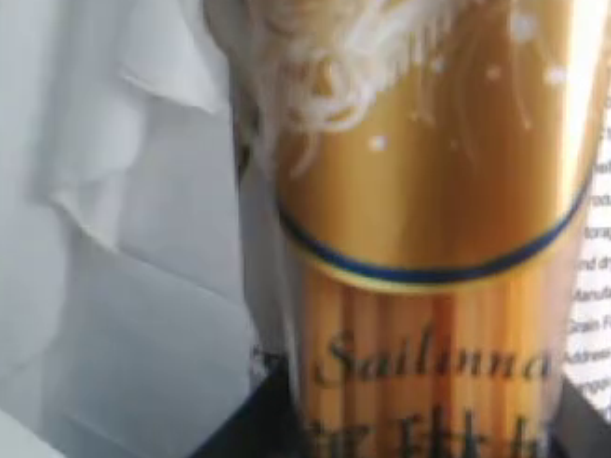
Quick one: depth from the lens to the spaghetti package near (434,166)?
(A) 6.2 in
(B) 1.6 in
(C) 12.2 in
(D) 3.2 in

(D) 3.2 in

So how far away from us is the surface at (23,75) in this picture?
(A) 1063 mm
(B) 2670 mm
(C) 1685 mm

(A) 1063 mm

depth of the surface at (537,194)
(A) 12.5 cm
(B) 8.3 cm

(B) 8.3 cm

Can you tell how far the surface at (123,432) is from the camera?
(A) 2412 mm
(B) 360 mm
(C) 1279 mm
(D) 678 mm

(C) 1279 mm

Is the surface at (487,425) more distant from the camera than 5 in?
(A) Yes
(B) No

(B) No

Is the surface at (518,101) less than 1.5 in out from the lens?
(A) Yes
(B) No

(B) No

